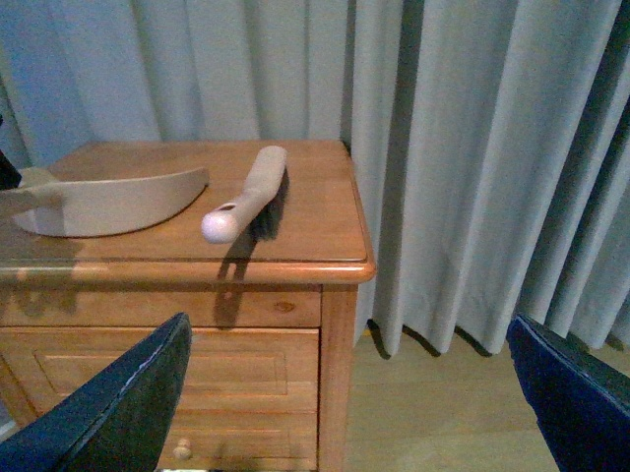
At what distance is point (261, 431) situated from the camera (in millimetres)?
539

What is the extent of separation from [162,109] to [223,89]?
0.12 metres

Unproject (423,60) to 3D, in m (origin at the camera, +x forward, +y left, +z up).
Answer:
(0.602, -0.168, 0.279)

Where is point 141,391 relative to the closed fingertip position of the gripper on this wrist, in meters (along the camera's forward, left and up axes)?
(-0.023, 0.042, -0.008)

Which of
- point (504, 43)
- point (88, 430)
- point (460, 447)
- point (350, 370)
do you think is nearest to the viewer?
point (88, 430)

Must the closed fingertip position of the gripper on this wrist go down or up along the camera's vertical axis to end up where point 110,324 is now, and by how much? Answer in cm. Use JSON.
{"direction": "down", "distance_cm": 7.2}

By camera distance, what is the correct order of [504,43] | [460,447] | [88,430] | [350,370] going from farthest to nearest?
[460,447], [504,43], [350,370], [88,430]

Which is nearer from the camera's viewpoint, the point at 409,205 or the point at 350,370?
the point at 350,370

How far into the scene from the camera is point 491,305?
34.58 inches

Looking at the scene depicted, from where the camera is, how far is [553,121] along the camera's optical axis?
2.158 feet

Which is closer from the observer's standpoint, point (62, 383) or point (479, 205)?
point (62, 383)

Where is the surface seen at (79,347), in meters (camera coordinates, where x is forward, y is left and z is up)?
(0.454, 0.276, -0.125)

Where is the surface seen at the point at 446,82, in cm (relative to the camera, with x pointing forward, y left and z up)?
(64.5, -21.7, 26.3)

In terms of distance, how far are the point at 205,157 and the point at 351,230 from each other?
1.091 feet

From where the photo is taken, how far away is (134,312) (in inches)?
16.80

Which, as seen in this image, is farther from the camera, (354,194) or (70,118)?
(70,118)

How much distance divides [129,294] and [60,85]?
470 mm

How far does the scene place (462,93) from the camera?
0.67 meters

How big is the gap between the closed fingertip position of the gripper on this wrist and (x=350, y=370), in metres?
0.40

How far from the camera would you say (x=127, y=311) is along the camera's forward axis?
42.6 centimetres

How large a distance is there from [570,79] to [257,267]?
0.59 m

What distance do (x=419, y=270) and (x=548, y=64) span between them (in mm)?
441

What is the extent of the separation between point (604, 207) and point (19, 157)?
1.07 metres

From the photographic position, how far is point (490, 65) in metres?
0.62

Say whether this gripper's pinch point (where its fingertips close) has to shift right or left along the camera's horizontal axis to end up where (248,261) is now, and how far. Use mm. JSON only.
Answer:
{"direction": "left", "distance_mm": 74}

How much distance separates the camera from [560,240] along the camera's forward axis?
2.495 feet

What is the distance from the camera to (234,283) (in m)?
0.40
